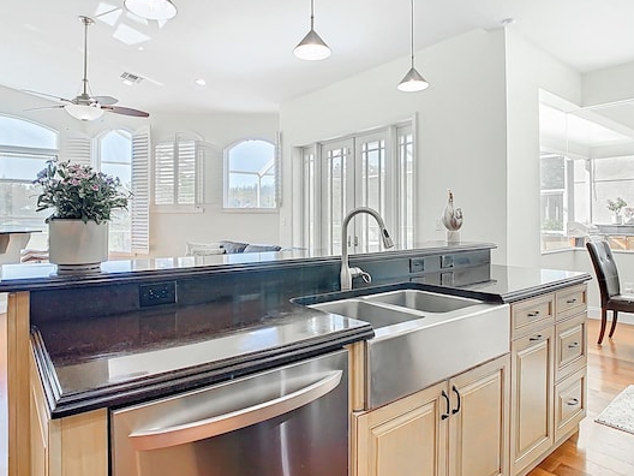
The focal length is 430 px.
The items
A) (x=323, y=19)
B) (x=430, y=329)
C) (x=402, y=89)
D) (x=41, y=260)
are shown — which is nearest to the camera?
(x=430, y=329)

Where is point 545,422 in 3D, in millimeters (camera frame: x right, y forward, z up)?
(1105, 2058, -890)

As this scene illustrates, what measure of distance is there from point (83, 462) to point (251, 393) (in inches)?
14.0

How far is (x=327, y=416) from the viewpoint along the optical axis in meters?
1.19

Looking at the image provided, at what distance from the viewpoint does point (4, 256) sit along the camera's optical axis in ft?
18.4

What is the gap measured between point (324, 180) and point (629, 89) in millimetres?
3636

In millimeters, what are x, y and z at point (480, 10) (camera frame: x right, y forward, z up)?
(1298, 3362, 1803)

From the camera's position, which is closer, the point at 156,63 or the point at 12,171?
the point at 156,63

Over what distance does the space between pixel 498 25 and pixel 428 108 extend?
948 mm

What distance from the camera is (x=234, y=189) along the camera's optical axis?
757 centimetres

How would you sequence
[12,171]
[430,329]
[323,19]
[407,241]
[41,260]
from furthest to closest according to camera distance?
[12,171] → [41,260] → [407,241] → [323,19] → [430,329]

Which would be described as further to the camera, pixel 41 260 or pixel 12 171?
pixel 12 171

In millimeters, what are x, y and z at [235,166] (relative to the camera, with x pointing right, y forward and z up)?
(-1445, 7619, 1275)

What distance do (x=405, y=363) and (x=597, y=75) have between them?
493 cm

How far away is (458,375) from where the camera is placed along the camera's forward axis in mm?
1562

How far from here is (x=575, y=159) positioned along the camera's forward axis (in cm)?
517

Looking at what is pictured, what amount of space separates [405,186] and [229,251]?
7.27 feet

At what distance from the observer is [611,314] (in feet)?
16.7

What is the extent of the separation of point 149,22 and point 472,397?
14.2ft

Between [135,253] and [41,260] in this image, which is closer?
[41,260]

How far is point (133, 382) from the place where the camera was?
870 millimetres

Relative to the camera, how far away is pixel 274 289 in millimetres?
1835

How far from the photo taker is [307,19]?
3.85 m
